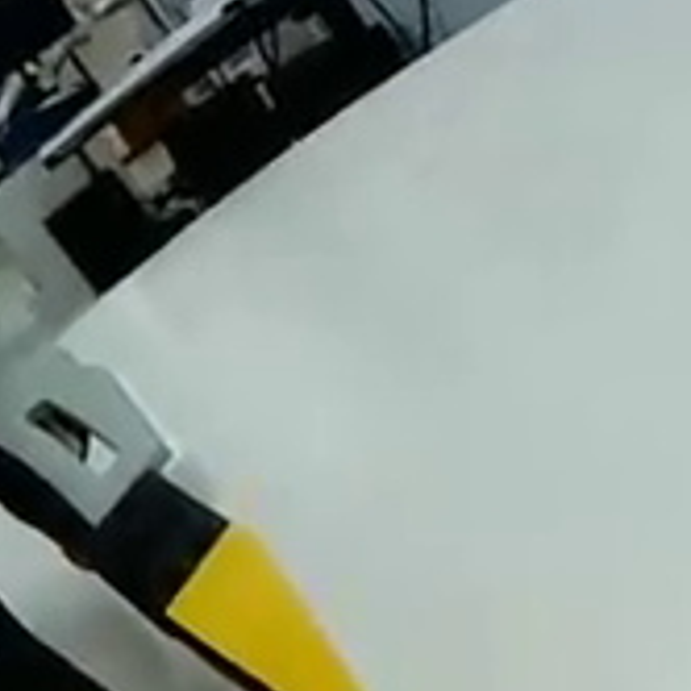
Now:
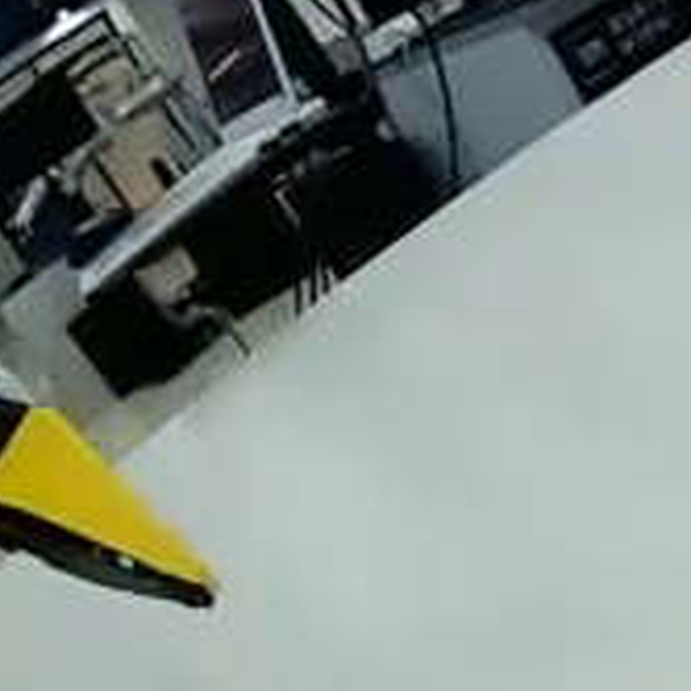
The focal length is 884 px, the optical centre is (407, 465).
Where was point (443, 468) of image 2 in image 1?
[391, 300]
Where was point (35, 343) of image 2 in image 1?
[15, 243]
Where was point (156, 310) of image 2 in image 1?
[135, 204]
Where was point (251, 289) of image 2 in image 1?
[226, 177]
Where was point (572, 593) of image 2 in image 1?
[519, 412]
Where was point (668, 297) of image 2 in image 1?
[635, 130]
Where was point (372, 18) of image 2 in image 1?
out of view
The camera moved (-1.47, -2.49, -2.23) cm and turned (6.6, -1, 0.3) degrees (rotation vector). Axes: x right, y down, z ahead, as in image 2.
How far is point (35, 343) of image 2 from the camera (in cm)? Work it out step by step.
In image 1: (15, 243)
Lens distortion: too large to triangulate
Estimated depth ≈ 387.5 cm
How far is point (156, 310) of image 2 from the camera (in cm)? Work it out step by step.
In image 1: (135, 204)
Lens distortion: too large to triangulate
Estimated depth ≈ 387.6 cm
